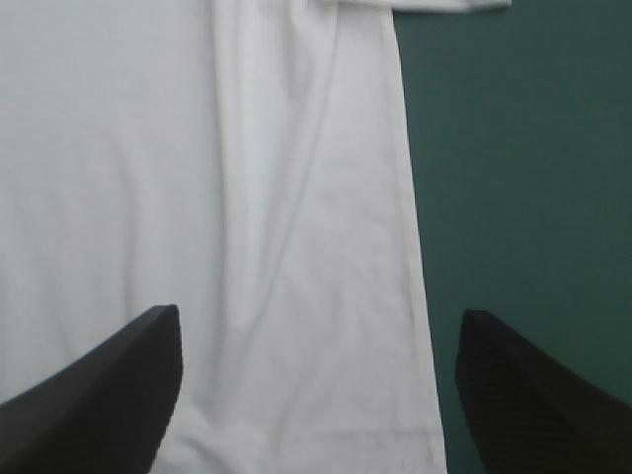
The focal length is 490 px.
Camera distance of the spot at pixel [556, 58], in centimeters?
The camera is 31.5cm from the spot at pixel [556, 58].
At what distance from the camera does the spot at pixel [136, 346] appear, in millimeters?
96mm, roughly.
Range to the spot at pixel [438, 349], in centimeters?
Roughly 30.5cm from the viewpoint.
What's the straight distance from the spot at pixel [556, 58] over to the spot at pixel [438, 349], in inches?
Roughly 7.8in.
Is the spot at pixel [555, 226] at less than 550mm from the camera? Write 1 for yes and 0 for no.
1
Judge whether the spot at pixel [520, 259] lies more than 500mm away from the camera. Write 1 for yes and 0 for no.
0
